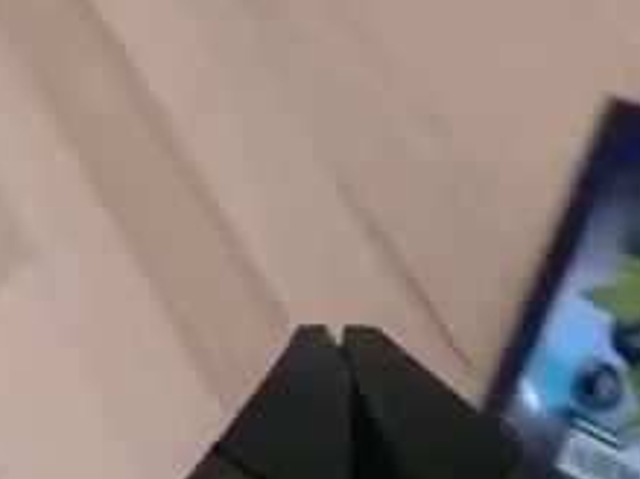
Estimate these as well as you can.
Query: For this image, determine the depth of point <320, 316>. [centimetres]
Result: 19.0 cm
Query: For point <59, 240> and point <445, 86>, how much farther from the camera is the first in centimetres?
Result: 3.5 cm
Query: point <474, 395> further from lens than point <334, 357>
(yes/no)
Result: yes
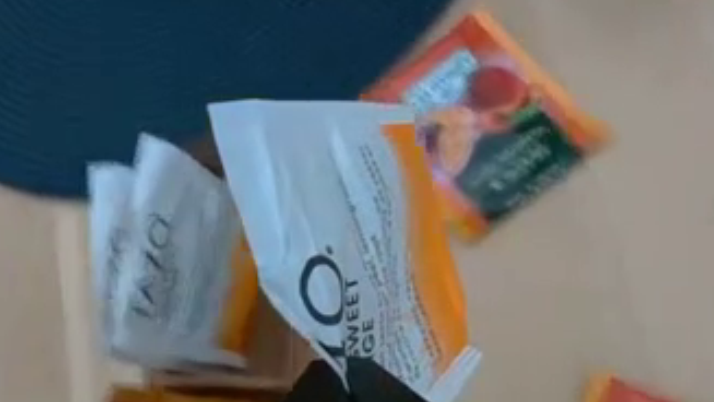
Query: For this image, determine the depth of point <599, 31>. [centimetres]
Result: 28.6 cm
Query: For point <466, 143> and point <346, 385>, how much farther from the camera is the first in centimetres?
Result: 19.2 cm
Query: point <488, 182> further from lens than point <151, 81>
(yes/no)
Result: no
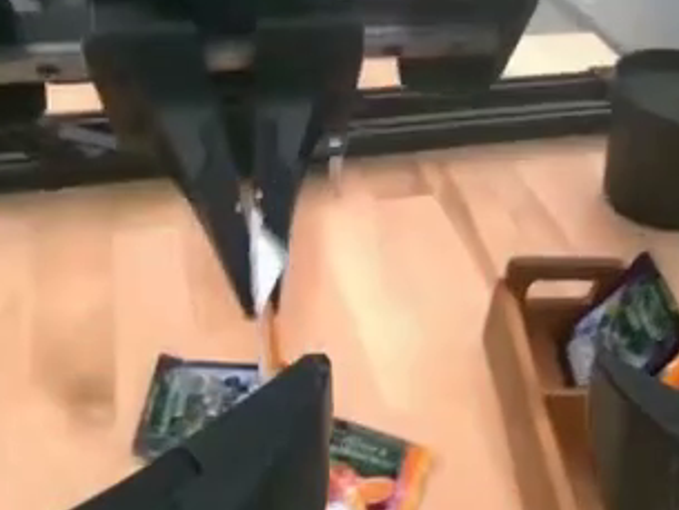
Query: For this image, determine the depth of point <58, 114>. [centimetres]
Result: 54.3 cm
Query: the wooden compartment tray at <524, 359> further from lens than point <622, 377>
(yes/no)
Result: yes
